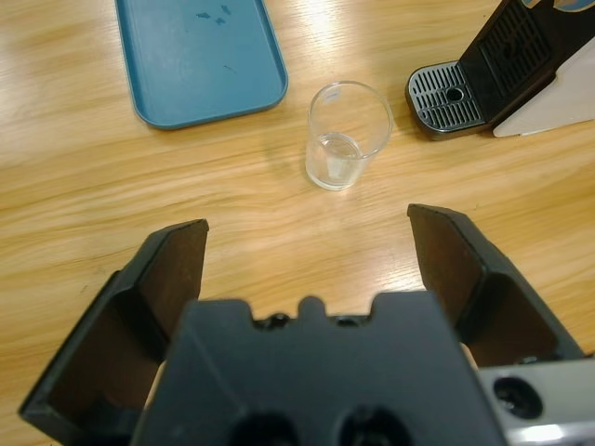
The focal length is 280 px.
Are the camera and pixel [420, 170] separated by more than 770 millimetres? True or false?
False
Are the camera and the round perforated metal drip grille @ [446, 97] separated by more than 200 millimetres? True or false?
True
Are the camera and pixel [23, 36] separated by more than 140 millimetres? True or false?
True
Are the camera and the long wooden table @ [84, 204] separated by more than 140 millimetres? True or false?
True
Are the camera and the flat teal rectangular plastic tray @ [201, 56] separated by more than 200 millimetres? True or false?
True
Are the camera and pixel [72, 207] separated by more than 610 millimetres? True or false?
False
